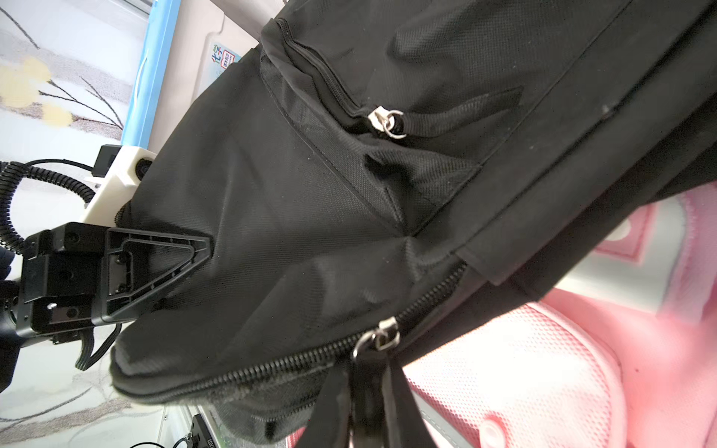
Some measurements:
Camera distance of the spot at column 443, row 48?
It's about 5.2 inches away.
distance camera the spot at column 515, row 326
5.6 inches, roughly.
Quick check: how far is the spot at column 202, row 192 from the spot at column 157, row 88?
Around 13.1 inches.
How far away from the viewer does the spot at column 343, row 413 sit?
Somewhere near 2.6 inches.
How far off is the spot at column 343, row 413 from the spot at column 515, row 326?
Straight line: 4.7 inches.
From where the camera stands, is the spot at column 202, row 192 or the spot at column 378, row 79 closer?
Looks like the spot at column 378, row 79.
